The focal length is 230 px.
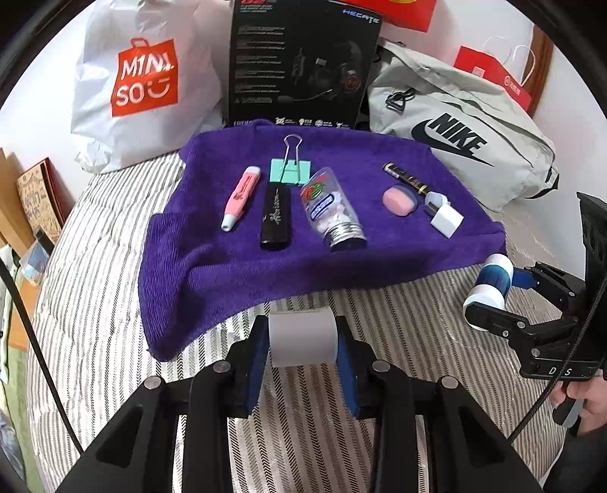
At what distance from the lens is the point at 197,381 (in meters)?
0.067

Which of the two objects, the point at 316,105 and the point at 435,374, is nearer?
the point at 435,374

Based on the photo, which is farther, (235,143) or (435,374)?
(235,143)

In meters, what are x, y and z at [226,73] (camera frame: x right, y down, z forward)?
(-0.105, -0.268, 0.237)

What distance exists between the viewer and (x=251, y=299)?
153 millimetres

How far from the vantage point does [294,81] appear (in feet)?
0.861

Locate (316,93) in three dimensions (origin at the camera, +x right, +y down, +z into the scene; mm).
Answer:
(25, -257, 284)

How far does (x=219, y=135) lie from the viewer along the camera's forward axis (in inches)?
9.35

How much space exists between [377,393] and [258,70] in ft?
1.200

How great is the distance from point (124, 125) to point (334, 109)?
12.06 inches

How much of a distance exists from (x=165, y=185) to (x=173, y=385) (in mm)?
235

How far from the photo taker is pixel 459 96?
0.243 meters

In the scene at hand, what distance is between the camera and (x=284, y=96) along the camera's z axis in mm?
281

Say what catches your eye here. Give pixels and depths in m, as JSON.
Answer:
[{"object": "purple towel", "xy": [235, 265], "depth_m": 0.135}]

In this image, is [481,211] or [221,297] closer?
[221,297]

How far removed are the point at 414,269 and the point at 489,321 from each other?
0.253ft

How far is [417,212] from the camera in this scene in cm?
24.1

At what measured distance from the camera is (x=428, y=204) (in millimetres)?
237
